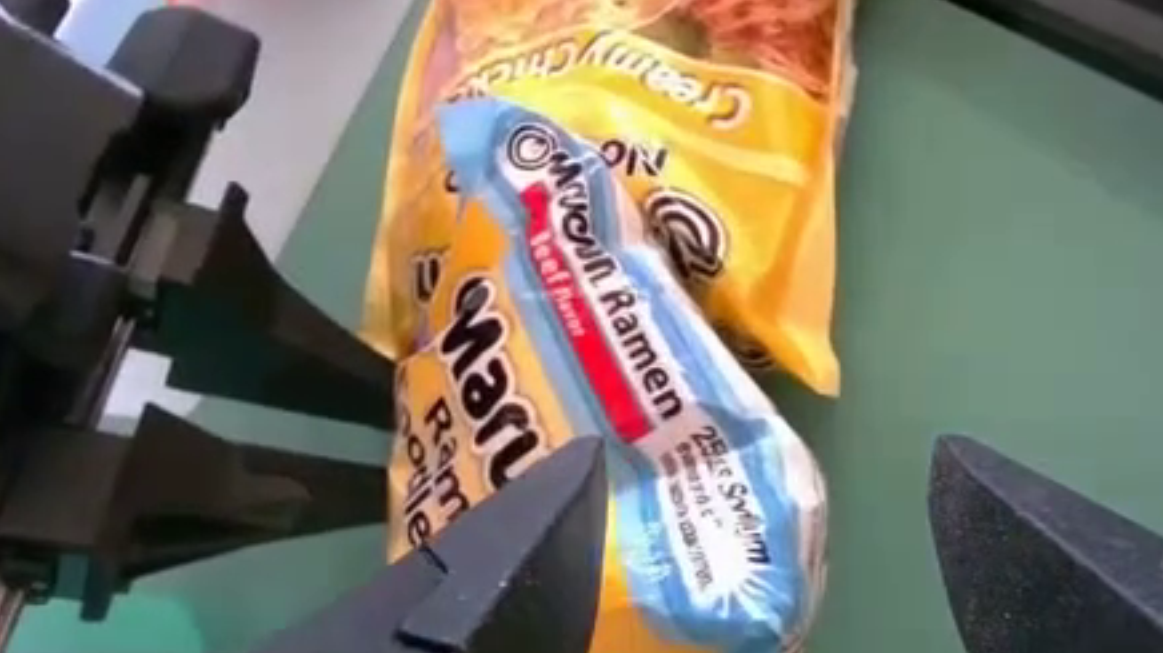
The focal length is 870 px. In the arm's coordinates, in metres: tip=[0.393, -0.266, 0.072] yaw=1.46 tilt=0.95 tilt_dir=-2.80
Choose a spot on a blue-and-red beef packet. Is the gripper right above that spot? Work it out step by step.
Blue-and-red beef packet: at (614, 406)
Going straight down, the gripper lands at: (951, 581)
Offset right in the image ≈ -0.036 m
Offset up in the image ≈ 0.022 m
Image right, in the arm's axes = (cos(yaw), sin(yaw)) = (cos(1.46), sin(1.46)) = (0.111, 0.994)
Image up, in the arm's axes = (-sin(yaw), cos(yaw)) = (-0.994, 0.111)
Move = offset right * image right + offset up * image up = -0.036 * (0.111, 0.994) + 0.022 * (-0.994, 0.111) = (-0.026, -0.033) m
Target = tip + move = (0.393, -0.266) + (-0.026, -0.033) = (0.367, -0.299) m
Length of the move = sqrt((-0.026)^2 + (-0.033)^2) = 0.042 m
Lined up (within 0.02 m)? 0.042 >= 0.02, so no
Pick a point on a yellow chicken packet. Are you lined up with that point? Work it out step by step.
Yellow chicken packet: at (670, 115)
Going straight down, the gripper lands at: (951, 581)
Offset right in the image ≈ -0.034 m
Offset up in the image ≈ 0.092 m
Image right, in the arm's axes = (cos(yaw), sin(yaw)) = (cos(1.46), sin(1.46)) = (0.111, 0.994)
Image up, in the arm's axes = (-sin(yaw), cos(yaw)) = (-0.994, 0.111)
Move = offset right * image right + offset up * image up = -0.034 * (0.111, 0.994) + 0.092 * (-0.994, 0.111) = (-0.095, -0.024) m
Target = tip + move = (0.393, -0.266) + (-0.095, -0.024) = (0.298, -0.290) m
Length of the move = sqrt((-0.095)^2 + (-0.024)^2) = 0.098 m
Lined up (within 0.02 m)? 0.098 >= 0.02, so no
